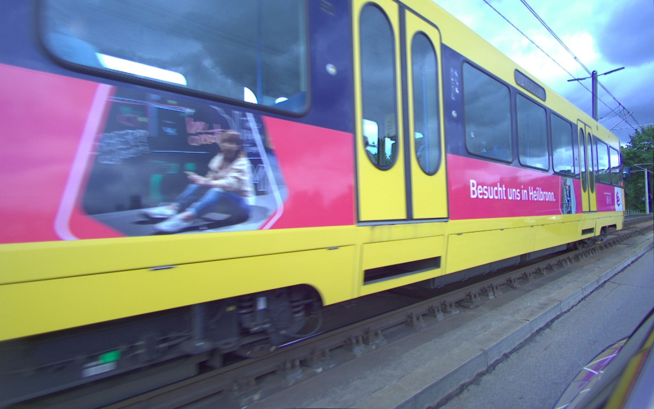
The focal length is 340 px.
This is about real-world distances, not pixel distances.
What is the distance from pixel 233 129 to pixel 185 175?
42 cm

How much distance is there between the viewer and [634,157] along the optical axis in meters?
63.4

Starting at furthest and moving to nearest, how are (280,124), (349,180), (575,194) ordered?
1. (575,194)
2. (349,180)
3. (280,124)

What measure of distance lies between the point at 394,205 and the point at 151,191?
2000mm

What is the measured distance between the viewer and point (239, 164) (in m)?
2.10

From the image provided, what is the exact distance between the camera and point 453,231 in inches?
145

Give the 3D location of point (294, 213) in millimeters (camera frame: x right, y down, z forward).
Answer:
(-196, 85, 2350)

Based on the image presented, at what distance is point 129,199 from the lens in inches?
65.2

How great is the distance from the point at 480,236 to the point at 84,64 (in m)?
4.11

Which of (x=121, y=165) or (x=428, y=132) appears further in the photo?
(x=428, y=132)

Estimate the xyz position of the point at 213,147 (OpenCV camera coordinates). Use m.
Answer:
(-0.63, -0.30, 1.97)

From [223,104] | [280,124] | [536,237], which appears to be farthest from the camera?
[536,237]

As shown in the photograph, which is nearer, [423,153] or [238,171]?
[238,171]

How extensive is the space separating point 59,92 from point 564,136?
28.8 feet

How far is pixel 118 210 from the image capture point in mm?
1636

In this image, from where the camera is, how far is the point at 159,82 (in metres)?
1.74

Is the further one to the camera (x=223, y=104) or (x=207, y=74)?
(x=223, y=104)

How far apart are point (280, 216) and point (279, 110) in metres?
0.68

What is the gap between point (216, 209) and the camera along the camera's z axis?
196cm

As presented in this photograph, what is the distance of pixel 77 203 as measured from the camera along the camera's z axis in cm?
152

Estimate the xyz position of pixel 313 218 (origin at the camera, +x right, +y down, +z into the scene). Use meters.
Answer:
(-0.07, 0.13, 2.44)

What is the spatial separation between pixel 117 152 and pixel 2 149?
0.41m

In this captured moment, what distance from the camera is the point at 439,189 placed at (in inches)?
139
